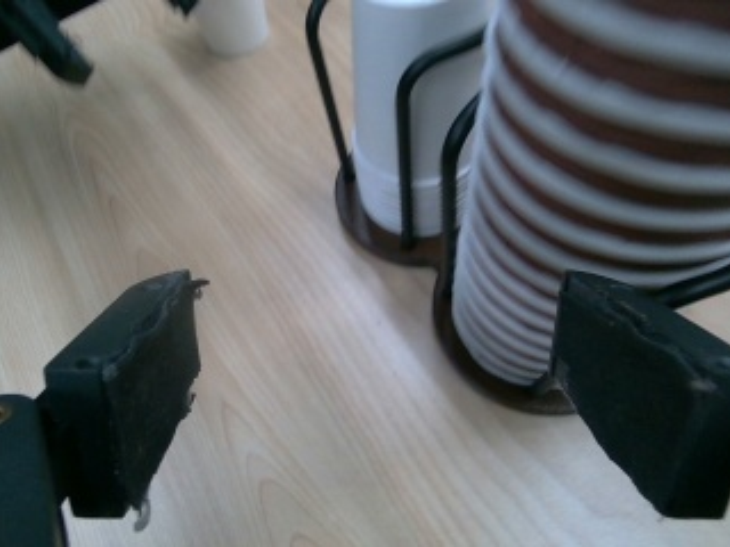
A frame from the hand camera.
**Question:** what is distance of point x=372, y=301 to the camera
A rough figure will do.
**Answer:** 28 centimeters

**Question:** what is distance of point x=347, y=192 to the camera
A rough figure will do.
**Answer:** 31 centimeters

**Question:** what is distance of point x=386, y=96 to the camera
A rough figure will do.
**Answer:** 22 centimeters

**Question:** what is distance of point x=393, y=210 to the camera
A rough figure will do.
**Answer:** 27 centimeters

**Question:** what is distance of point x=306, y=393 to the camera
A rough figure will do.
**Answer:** 26 centimeters

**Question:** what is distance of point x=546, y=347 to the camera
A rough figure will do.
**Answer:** 19 centimeters

